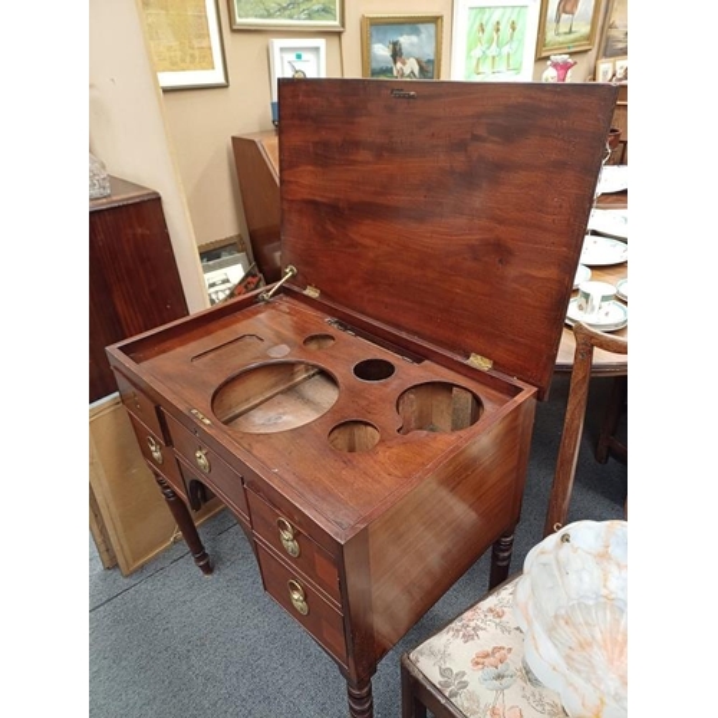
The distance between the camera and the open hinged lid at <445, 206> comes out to 5.3 ft.
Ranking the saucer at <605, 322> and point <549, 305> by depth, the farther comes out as the saucer at <605, 322>.
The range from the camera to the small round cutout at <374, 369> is 5.8 ft.
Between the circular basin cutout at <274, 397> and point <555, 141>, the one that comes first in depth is point <555, 141>.
